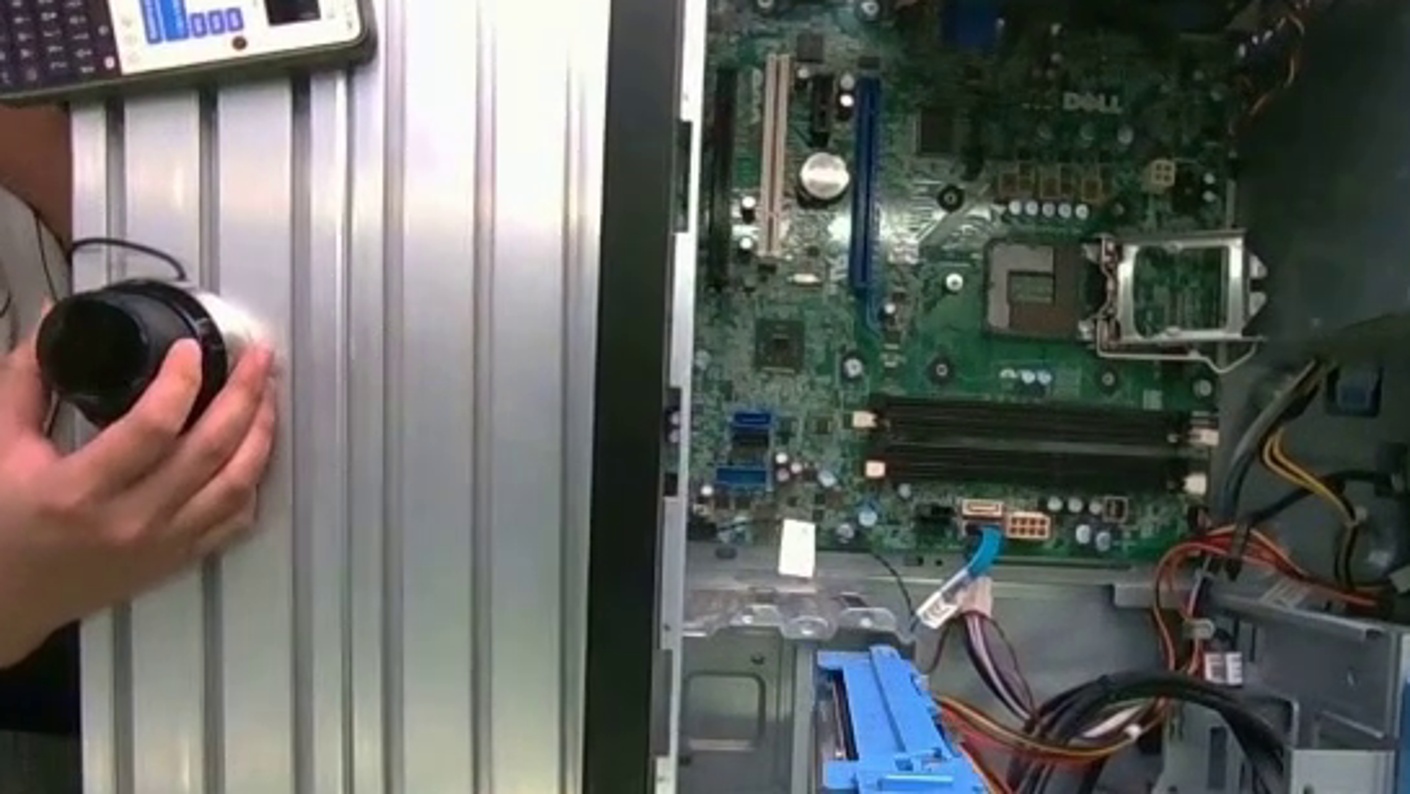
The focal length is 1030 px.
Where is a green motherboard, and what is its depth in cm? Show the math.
Pixel: (922, 203)
Endpoints: (956, 552), (983, 53)
Apparent size = sqrt((983 - 956)^2 + (552 - 53)^2) = 500 px
Real size: about 21.8 cm
Distance = focal length * real size / apparent size = 1030 * 21.8 / 500 = 44.9 cm
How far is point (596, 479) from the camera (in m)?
0.288
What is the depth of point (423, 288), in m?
0.452
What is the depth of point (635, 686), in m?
0.292
